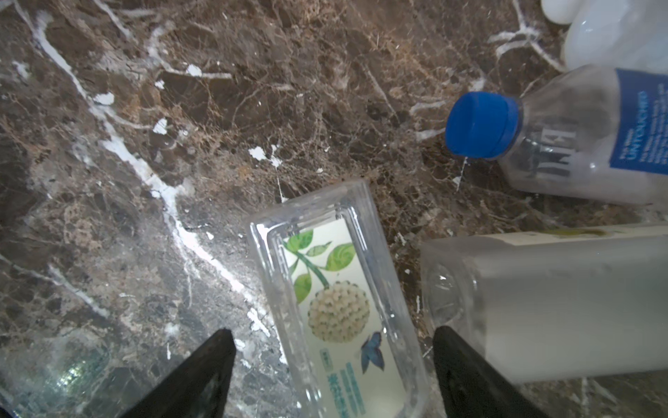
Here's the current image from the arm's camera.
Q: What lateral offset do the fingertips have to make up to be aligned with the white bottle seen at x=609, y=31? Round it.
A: 14 centimeters to the right
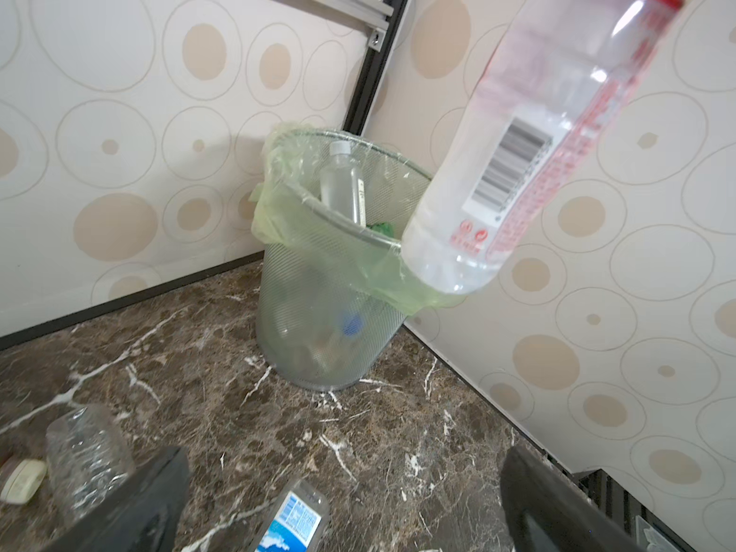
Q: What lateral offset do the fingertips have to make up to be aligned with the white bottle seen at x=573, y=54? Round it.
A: 9 centimeters to the right
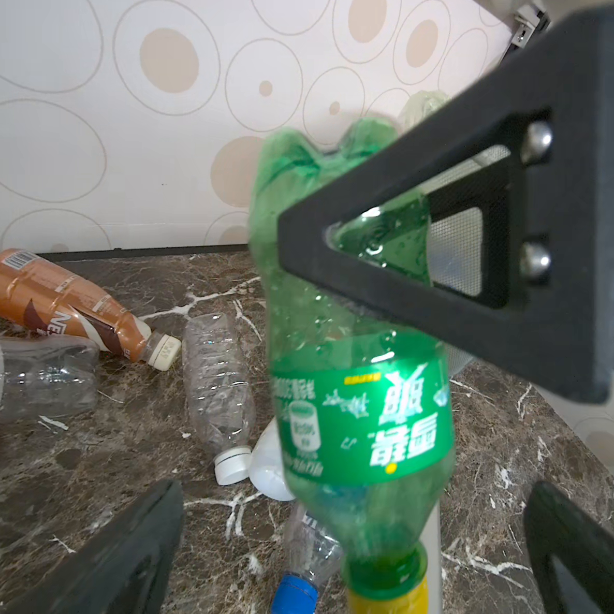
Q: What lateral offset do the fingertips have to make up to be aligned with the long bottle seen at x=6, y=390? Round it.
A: 25 centimeters to the left
